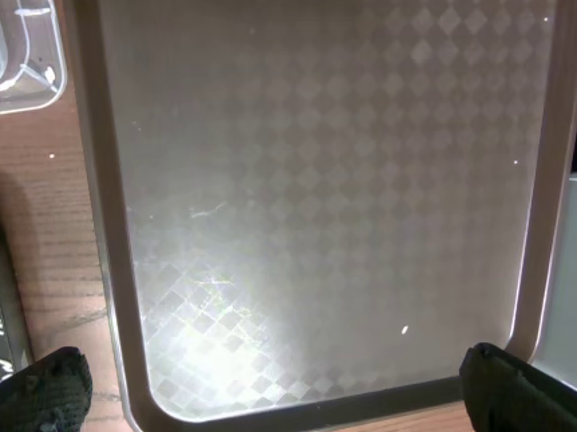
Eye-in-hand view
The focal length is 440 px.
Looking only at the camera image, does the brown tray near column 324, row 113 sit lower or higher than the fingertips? Higher.
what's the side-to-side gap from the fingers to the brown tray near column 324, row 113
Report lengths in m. Right 0.031m.
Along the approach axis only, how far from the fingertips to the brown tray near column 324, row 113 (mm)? 186mm.
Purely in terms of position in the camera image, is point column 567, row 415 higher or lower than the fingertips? Lower.
